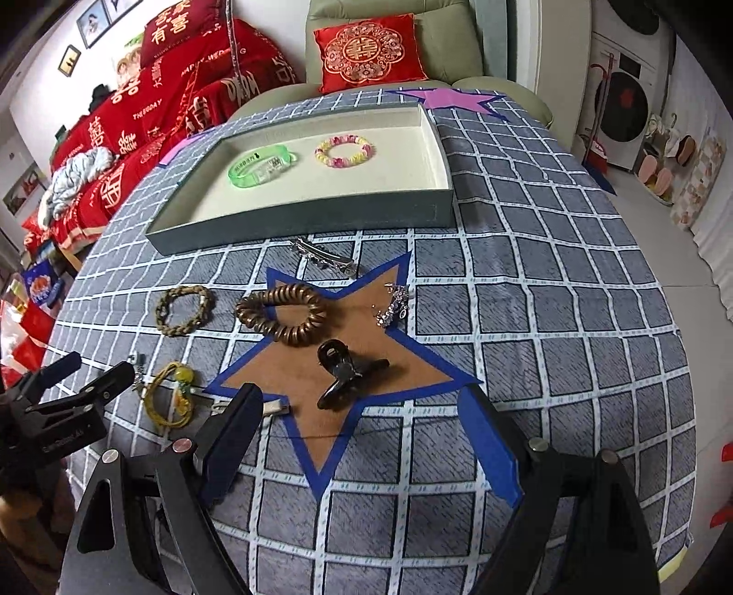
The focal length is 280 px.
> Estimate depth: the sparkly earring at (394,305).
17.1cm
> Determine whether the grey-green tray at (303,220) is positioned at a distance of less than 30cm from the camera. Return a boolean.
True
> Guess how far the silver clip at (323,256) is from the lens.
19.5cm
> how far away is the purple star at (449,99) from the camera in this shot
37.1cm
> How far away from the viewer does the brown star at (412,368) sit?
15.2cm
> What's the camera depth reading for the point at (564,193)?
21.3cm
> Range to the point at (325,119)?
30.5cm
